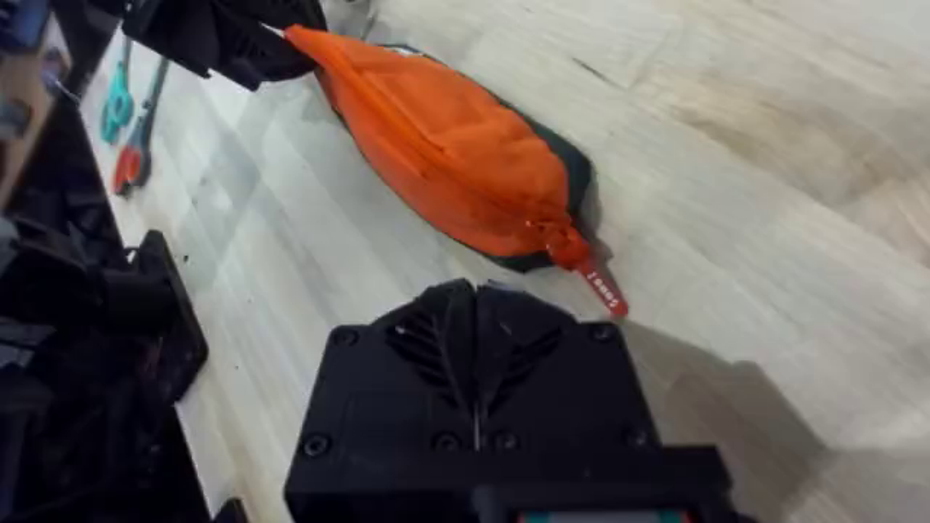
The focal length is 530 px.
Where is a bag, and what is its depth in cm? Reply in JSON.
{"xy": [480, 167], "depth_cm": 24.8}
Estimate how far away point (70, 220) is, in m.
2.38
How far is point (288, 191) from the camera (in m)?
0.46
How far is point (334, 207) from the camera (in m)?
0.42
